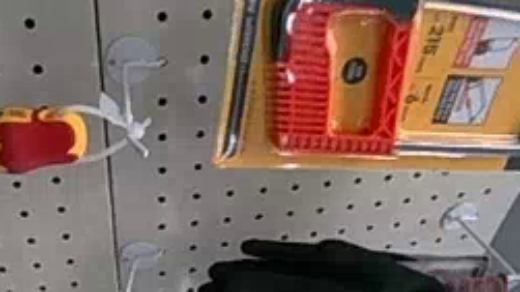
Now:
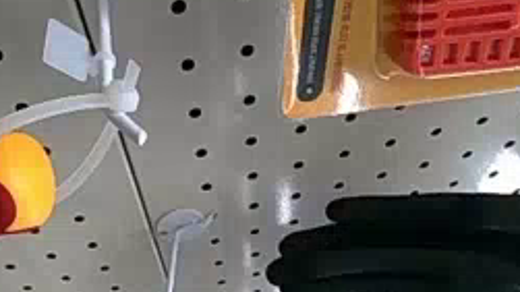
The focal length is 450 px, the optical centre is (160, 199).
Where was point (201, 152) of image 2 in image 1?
[162, 198]
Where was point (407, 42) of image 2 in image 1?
[276, 133]
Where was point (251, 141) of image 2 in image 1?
[197, 196]
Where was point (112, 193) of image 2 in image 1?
[95, 220]
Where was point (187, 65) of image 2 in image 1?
[161, 137]
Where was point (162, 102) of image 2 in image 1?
[142, 159]
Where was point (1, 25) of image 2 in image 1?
[53, 93]
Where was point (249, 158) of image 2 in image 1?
[194, 209]
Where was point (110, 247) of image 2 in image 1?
[83, 265]
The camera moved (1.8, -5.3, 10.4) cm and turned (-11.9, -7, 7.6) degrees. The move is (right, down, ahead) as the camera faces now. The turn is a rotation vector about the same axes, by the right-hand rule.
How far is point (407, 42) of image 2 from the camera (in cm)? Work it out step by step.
In image 1: (276, 133)
Lens distortion: small
Corrected for the turn = (276, 133) rotated by (11.9, 7, -7.6) degrees = (328, 8)
Shift in x = 328 - 407 = -79 px
Pixels from centre = 328 - 160 = 168 px
Depth = (focal length * move right - pixels from centre * move ahead) / shift = (450 * 1.8 - 168 * 10.4) / (-79) = (810 - 1747.2) / (-79) = -937.2 / (-79) = 11.9 cm
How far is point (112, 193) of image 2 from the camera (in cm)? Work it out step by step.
In image 1: (95, 220)
Lens distortion: small
Corrected for the turn = (95, 220) rotated by (11.9, 7, -7.6) degrees = (147, 131)
Shift in y = 131 - 193 = -62 px
Pixels from centre = 131 - 199 = -68 px
Depth = (focal length * move down - pixels from centre * move ahead) / shift = (450 * (-5.3) - (-68) * 10.4) / (-62) = (-2385 - (-707.2)) / (-62) = -1677.8 / (-62) = 27.1 cm
